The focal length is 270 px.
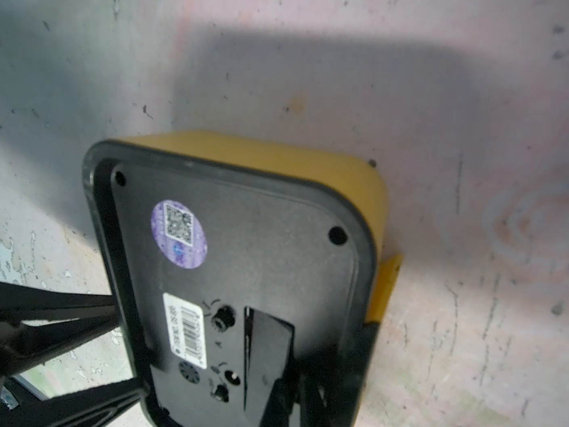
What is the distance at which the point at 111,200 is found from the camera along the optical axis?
0.099 meters

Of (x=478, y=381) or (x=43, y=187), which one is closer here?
(x=478, y=381)

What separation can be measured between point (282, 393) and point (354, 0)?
0.112 metres

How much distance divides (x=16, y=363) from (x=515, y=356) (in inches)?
8.48

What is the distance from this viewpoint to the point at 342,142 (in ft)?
0.322

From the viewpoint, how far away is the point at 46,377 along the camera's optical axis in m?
0.317

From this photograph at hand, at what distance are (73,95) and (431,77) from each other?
16.4 centimetres

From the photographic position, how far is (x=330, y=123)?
0.098 meters

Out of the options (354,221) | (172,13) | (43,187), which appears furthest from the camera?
(43,187)

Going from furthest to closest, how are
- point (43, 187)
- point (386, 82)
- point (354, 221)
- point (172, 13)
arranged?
1. point (43, 187)
2. point (172, 13)
3. point (386, 82)
4. point (354, 221)

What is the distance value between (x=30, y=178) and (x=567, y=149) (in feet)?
0.887

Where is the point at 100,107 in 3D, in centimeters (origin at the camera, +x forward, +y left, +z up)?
(13.9, 9.1, 4.8)

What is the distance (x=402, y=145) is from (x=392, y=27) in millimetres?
32

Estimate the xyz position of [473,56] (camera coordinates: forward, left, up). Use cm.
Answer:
(7.7, -5.2, 4.0)

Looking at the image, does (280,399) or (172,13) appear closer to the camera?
(280,399)

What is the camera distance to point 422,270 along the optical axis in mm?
101

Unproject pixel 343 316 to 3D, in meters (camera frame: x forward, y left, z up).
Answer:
(0.077, -0.017, -0.028)

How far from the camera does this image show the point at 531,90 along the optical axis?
7.5 centimetres

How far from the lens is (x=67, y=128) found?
15.4cm

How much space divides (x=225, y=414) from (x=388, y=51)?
14.6cm

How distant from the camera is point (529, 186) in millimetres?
81

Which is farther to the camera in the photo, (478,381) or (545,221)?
(478,381)

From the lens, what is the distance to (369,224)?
0.067 metres
